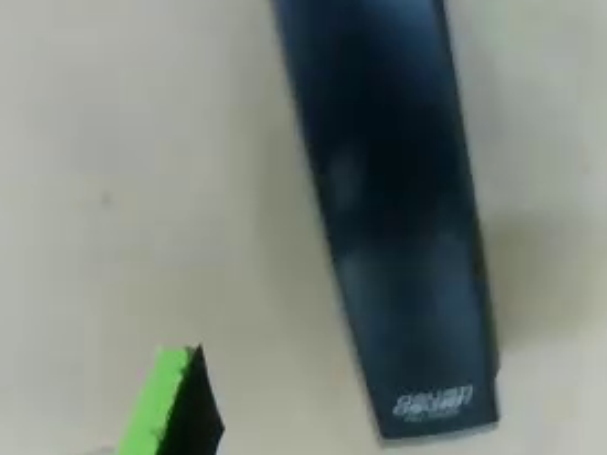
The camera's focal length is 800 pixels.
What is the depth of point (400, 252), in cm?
14.3
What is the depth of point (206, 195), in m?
0.193
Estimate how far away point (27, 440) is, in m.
0.211
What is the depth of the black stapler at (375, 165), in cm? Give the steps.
True span ~ 2.7 cm
Endpoints: (311, 176), (466, 151)
Apparent span = sqrt((466 - 311)**2 + (176 - 151)**2) = 157 px
Depth = focal length * true span / apparent span = 800 * 2.7 / 157 = 13.8 cm
